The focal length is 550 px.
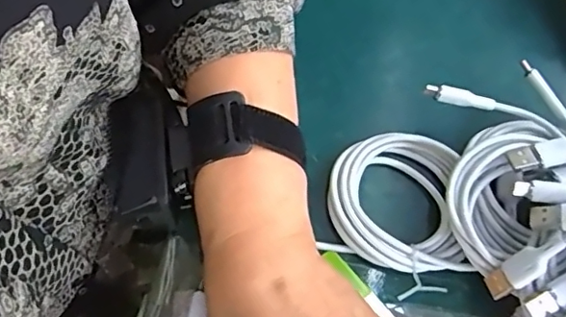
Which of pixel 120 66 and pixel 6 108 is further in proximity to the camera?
pixel 120 66

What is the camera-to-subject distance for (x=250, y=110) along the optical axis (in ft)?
0.90

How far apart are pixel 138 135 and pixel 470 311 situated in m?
0.23

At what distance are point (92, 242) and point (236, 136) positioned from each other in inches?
4.53

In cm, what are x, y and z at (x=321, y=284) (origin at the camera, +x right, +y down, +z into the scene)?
(1.9, 6.0, 26.1)

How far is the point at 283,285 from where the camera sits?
25.1 centimetres

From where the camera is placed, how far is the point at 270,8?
0.970 feet

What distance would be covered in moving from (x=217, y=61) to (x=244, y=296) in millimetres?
119

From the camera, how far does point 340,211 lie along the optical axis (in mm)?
308

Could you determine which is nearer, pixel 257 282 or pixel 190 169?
pixel 257 282

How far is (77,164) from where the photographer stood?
0.29 meters

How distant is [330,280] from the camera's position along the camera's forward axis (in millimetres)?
268

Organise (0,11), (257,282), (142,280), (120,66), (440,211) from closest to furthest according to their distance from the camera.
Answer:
(0,11), (257,282), (120,66), (440,211), (142,280)

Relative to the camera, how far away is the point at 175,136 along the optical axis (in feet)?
0.97

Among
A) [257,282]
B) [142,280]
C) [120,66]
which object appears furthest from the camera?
[142,280]

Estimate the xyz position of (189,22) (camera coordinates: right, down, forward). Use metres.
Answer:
(-0.050, -0.073, 0.295)

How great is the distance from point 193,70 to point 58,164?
0.09 m

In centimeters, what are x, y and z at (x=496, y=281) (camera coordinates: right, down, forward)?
(10.7, 6.2, 27.7)

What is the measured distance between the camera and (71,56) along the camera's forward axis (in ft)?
0.76

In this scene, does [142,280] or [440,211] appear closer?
[440,211]

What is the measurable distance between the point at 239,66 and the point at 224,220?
0.08 m

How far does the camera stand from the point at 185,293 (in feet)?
0.98
